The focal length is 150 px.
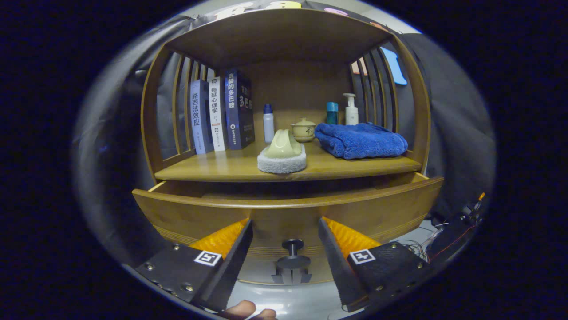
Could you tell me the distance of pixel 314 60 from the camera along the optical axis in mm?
411

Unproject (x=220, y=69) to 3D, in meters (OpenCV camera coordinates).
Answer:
(-0.274, -0.453, 0.416)

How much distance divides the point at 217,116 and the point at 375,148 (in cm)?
39.3

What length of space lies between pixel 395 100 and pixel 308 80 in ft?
1.107

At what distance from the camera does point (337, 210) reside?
13.7 cm

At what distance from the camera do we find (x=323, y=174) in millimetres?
200

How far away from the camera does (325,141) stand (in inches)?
11.97

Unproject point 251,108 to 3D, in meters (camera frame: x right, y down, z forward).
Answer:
(-0.130, -0.243, 0.482)

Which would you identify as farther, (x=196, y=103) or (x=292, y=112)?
(x=292, y=112)

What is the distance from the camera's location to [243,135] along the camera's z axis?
1.307 feet

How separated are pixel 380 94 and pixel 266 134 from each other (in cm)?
37.4

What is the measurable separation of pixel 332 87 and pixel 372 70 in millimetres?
189

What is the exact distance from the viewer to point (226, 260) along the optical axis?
66 mm

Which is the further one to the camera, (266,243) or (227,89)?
(227,89)

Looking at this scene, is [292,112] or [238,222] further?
[292,112]

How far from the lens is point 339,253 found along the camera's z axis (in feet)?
0.247

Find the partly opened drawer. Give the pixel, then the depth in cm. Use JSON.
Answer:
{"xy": [288, 214], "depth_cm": 13.5}

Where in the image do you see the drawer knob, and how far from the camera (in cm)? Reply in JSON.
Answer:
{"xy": [293, 245], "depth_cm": 13.8}

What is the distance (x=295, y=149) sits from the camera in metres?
0.225
